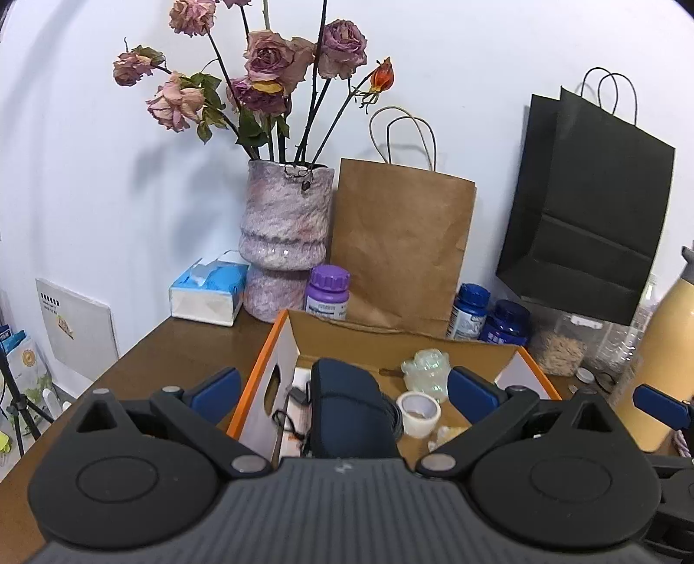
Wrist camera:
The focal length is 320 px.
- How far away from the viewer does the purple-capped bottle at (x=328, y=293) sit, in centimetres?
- 44.7 centimeters.
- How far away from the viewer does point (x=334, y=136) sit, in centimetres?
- 48.2 centimeters.
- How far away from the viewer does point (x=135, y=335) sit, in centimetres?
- 70.0 centimeters.
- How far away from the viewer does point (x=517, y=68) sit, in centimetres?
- 38.9 centimeters.
